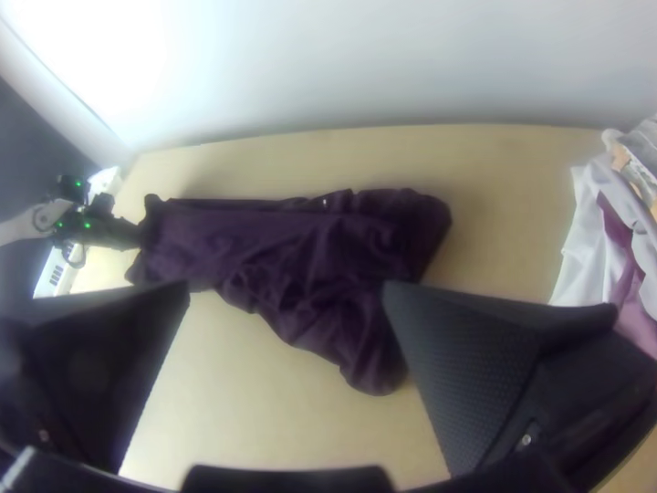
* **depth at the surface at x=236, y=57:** 52.1 cm.
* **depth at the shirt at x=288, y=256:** 34.8 cm.
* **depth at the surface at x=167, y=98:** 69.0 cm.
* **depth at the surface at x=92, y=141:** 110.8 cm.
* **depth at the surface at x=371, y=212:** 34.9 cm.
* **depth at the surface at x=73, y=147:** 122.4 cm.
